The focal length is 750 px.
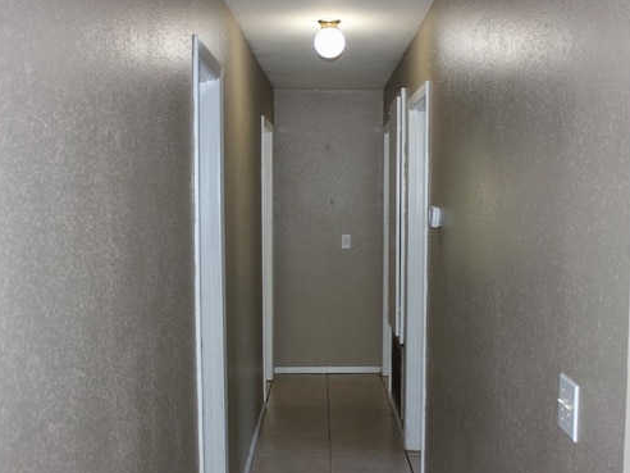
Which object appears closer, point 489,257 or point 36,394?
point 36,394

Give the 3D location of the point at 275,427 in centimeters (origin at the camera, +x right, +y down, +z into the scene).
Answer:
(-26, 126, 493)

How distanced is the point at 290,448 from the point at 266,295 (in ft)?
4.54

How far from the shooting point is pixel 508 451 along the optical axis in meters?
1.99

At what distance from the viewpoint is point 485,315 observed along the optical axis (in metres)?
2.28

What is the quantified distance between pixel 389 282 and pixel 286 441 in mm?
1425

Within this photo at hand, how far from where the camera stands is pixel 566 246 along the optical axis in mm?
1522

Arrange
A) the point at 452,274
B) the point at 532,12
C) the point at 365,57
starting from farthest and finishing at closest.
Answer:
the point at 365,57 > the point at 452,274 > the point at 532,12

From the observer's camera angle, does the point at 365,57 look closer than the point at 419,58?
No

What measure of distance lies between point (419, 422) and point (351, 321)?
1902 millimetres

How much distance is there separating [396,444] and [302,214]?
7.52 feet

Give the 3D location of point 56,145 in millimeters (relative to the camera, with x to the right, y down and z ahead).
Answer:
(-428, -151, 1254)

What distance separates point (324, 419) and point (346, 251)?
165cm

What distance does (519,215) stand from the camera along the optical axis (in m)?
1.90

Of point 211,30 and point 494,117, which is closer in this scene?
point 494,117

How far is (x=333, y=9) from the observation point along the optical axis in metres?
3.43

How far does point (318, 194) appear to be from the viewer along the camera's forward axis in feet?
20.5

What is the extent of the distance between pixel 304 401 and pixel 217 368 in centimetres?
254

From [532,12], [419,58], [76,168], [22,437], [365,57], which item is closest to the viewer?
[22,437]

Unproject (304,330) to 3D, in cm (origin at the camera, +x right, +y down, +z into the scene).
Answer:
(-9, 79, 634)

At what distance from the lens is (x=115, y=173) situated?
1.59 meters

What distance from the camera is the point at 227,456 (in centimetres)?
321

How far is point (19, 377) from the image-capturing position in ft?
3.61
